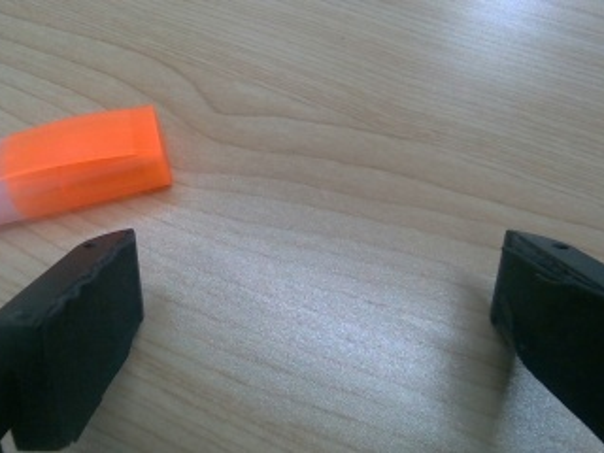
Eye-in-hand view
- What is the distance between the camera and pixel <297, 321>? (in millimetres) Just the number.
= 102
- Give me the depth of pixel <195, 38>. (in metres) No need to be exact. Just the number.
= 0.15
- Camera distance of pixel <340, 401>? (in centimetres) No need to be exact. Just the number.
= 9
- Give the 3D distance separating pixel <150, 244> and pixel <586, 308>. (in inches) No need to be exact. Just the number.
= 4
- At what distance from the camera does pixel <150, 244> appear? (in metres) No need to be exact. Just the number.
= 0.11
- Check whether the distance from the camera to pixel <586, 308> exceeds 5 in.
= no
